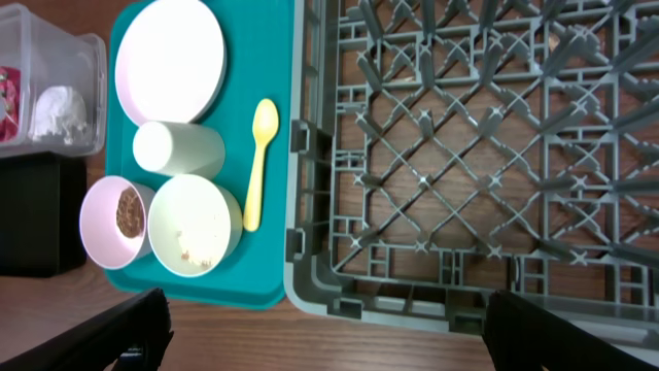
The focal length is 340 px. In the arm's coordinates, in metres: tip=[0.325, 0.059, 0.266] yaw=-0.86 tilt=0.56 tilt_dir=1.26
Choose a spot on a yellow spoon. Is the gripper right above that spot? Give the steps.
Yellow spoon: pixel (266, 117)
Spot straight below the gripper: (407, 227)
Offset right in the image ≈ -0.165 m
Offset up in the image ≈ 0.127 m
Image right, in the arm's axes = (cos(yaw), sin(yaw)) = (cos(-0.86), sin(-0.86)) = (0.652, -0.758)
Image up, in the arm's axes = (-sin(yaw), cos(yaw)) = (0.758, 0.652)
Move = offset right * image right + offset up * image up = -0.165 * (0.652, -0.758) + 0.127 * (0.758, 0.652) = (-0.011, 0.208) m
Goal = tip + move = (0.325, 0.059) + (-0.011, 0.208) = (0.314, 0.267) m
Distance to move = sqrt((-0.011)^2 + 0.208^2) = 0.208 m
Lined up (within 0.02 m)? 0.208 >= 0.02, so no
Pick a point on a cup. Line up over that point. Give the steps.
Cup: pixel (177, 148)
Spot straight below the gripper: (407, 227)
Offset right in the image ≈ -0.241 m
Offset up in the image ≈ 0.085 m
Image right, in the arm's axes = (cos(yaw), sin(yaw)) = (cos(-0.86), sin(-0.86)) = (0.652, -0.758)
Image up, in the arm's axes = (-sin(yaw), cos(yaw)) = (0.758, 0.652)
Move = offset right * image right + offset up * image up = -0.241 * (0.652, -0.758) + 0.085 * (0.758, 0.652) = (-0.093, 0.238) m
Goal = tip + move = (0.325, 0.059) + (-0.093, 0.238) = (0.232, 0.297) m
Distance to move = sqrt((-0.093)^2 + 0.238^2) = 0.256 m
Lined up before moving (within 0.02 m)? 0.256 >= 0.02, so no
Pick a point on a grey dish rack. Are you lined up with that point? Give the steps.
Grey dish rack: pixel (580, 44)
Spot straight below the gripper: (407, 227)
Offset right in the image ≈ 0.133 m
Offset up in the image ≈ 0.145 m
Image right, in the arm's axes = (cos(yaw), sin(yaw)) = (cos(-0.86), sin(-0.86)) = (0.652, -0.758)
Image up, in the arm's axes = (-sin(yaw), cos(yaw)) = (0.758, 0.652)
Move = offset right * image right + offset up * image up = 0.133 * (0.652, -0.758) + 0.145 * (0.758, 0.652) = (0.197, -0.006) m
Goal = tip + move = (0.325, 0.059) + (0.197, -0.006) = (0.522, 0.053) m
Distance to move = sqrt(0.197^2 + (-0.006)^2) = 0.197 m
Lined up (within 0.02 m)? 0.197 >= 0.02, so no
